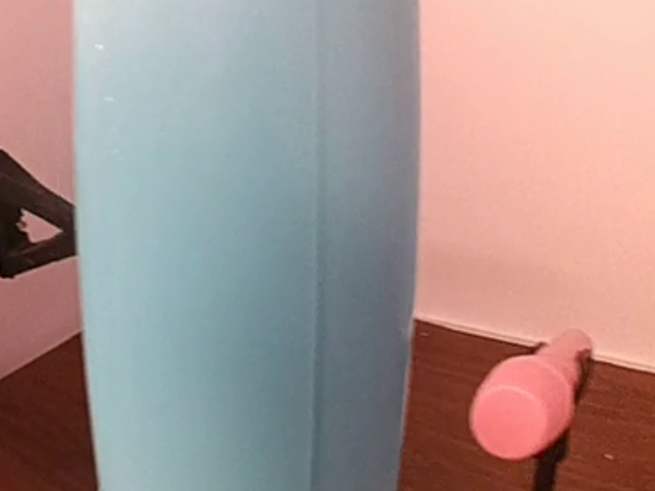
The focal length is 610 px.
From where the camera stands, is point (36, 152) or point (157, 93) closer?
point (157, 93)

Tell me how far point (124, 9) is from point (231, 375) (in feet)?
0.096

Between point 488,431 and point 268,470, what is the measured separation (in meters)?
0.228

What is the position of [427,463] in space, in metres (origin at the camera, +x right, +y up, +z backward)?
(0.103, -0.214, -0.572)

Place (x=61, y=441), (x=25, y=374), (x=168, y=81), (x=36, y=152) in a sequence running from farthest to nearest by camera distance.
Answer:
(x=36, y=152), (x=25, y=374), (x=61, y=441), (x=168, y=81)

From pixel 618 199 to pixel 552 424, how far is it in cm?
48.0

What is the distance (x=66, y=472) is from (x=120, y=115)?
669 mm

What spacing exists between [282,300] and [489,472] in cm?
57.1

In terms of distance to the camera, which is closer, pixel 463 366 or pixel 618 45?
pixel 618 45

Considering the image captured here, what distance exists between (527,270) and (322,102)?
741mm

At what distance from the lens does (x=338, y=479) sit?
0.161ft

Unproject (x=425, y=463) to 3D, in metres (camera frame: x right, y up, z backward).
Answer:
(0.102, -0.214, -0.572)

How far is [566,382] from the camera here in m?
0.267

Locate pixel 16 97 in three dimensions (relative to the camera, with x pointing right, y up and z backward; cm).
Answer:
(-47.1, 23.6, -82.8)

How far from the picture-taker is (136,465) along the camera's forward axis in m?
0.048

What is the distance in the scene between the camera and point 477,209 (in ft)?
2.469

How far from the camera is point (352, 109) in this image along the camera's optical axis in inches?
1.76

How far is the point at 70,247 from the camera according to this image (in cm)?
26.5

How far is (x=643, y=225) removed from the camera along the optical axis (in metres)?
0.632

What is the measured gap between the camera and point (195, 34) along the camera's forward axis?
0.135 feet

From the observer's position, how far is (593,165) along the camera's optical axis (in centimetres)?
64.6

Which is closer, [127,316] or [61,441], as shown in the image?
[127,316]

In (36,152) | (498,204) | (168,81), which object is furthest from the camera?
(36,152)
